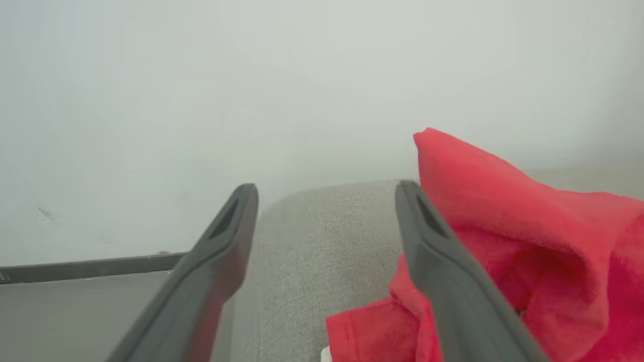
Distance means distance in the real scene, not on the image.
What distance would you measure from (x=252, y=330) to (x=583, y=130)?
82.2 centimetres

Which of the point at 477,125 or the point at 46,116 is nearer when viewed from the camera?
the point at 46,116

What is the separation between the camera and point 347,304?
29.2cm

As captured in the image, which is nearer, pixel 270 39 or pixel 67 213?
pixel 270 39

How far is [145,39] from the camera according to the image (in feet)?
1.862

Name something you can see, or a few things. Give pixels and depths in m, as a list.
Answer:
- wall (280,56): 0.612 m

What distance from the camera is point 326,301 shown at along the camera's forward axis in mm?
299

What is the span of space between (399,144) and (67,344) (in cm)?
78.7

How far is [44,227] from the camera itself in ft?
2.341

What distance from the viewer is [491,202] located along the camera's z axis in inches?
6.33

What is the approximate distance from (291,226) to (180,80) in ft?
1.222

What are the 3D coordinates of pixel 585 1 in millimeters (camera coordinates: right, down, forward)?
(453, -308, 624)

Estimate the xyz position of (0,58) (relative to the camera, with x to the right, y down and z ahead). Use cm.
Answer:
(-52.6, -20.2, 54.7)

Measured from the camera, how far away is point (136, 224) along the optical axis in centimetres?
74.5

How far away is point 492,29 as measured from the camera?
2.075 feet

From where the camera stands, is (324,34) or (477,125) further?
(477,125)

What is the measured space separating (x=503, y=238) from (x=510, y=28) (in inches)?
23.88

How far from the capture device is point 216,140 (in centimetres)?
67.5
